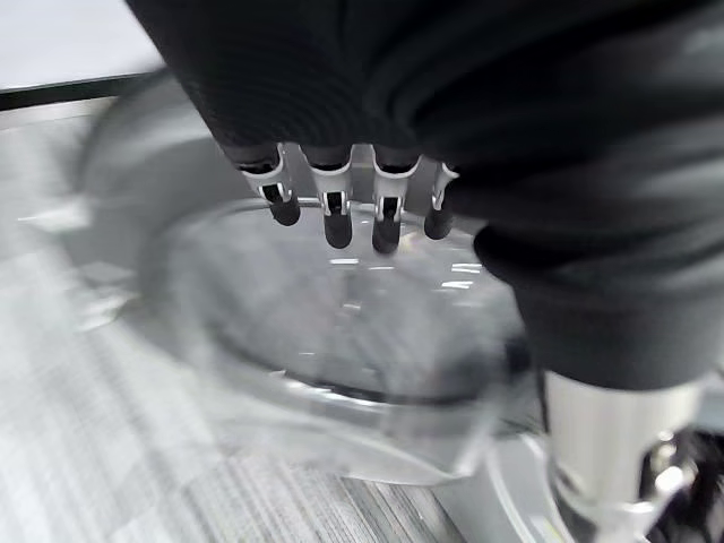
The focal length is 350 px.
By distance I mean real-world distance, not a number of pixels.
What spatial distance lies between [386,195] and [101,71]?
44.58 inches

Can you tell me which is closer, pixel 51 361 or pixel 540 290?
pixel 540 290

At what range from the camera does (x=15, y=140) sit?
2.475 ft

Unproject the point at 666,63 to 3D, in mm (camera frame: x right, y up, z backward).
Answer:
(34, 27, -40)

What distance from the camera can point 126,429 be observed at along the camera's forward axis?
58.3cm

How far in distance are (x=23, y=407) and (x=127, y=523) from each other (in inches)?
9.75

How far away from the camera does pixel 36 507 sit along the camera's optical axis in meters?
0.504

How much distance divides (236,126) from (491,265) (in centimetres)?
6.6

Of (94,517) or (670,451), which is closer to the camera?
(670,451)

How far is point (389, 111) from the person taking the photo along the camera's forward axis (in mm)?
67

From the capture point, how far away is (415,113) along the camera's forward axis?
62mm

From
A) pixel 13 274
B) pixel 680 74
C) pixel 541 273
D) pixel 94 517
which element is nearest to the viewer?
pixel 680 74

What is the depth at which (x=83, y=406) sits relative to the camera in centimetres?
57.8

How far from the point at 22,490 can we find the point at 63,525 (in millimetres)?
81

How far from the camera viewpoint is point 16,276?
2.090 ft

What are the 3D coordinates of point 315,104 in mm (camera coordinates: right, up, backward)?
(-11, 40, -74)

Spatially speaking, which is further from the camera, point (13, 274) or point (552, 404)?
point (13, 274)

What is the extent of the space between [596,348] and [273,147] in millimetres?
96

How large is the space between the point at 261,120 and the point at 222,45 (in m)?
0.019

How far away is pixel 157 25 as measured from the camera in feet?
0.200

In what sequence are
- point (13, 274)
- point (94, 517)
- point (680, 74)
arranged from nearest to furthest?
point (680, 74) < point (94, 517) < point (13, 274)

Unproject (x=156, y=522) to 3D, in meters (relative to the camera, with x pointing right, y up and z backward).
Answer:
(-0.324, -0.350, -0.541)

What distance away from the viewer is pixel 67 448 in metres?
0.547
